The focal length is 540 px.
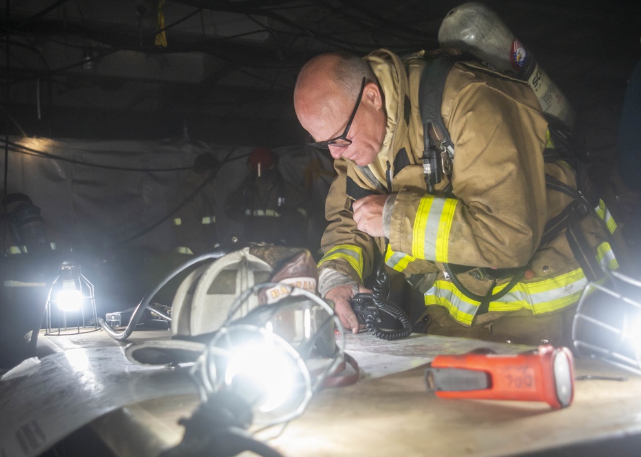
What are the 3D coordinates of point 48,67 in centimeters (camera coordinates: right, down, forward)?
(-290, -172, 572)

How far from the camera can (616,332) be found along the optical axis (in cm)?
140

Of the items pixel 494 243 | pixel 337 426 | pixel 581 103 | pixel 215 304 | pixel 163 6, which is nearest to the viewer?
pixel 337 426

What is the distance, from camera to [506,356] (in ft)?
3.76

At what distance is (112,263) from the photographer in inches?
268

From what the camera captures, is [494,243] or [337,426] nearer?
[337,426]

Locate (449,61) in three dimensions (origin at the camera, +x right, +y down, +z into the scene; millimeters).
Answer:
(530, -686, 2198)

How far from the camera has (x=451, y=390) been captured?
1.20 m

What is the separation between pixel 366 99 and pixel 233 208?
546 cm

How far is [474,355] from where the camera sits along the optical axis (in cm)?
120

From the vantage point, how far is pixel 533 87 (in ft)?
7.84

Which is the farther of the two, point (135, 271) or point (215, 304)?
point (135, 271)

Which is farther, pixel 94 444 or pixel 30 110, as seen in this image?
pixel 30 110

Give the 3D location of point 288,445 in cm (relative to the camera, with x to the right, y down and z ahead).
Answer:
(-6, 39, 97)

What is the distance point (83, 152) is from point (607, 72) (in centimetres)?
643

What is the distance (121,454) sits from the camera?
1065 mm

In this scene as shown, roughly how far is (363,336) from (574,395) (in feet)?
4.05

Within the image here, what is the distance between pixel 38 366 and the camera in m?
1.91

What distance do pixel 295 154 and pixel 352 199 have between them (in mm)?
5055

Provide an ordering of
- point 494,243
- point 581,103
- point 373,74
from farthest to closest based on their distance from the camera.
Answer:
point 581,103, point 373,74, point 494,243

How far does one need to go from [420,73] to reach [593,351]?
1305 mm

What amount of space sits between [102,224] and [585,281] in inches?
240

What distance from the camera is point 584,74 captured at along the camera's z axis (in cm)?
656
